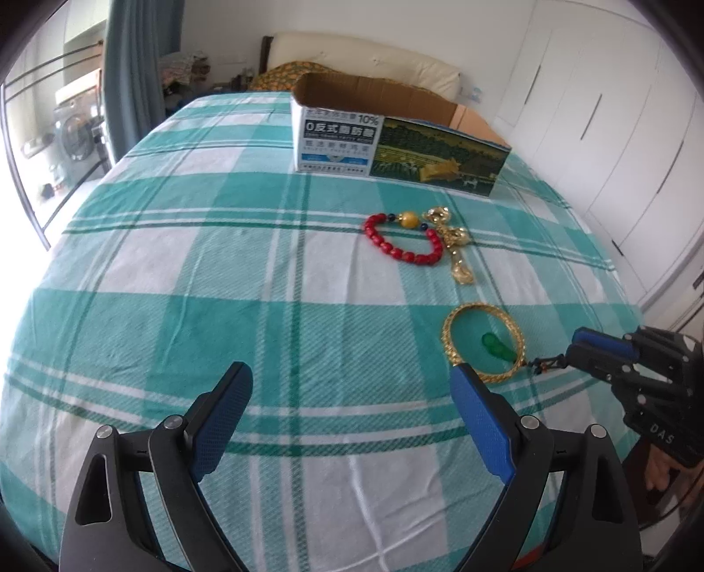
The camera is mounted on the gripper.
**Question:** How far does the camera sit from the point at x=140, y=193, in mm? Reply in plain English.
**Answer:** Looking through the camera, the point at x=140, y=193 is about 222 mm away.

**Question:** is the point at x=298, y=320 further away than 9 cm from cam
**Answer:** yes

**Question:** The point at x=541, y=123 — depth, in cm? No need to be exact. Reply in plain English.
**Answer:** The point at x=541, y=123 is at a depth of 160 cm.

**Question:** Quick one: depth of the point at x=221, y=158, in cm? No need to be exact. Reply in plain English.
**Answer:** The point at x=221, y=158 sits 28 cm from the camera.

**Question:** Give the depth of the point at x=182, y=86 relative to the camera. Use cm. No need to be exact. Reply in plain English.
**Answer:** The z-distance from the camera to the point at x=182, y=86 is 130 cm.

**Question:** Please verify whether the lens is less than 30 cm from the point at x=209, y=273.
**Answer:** yes

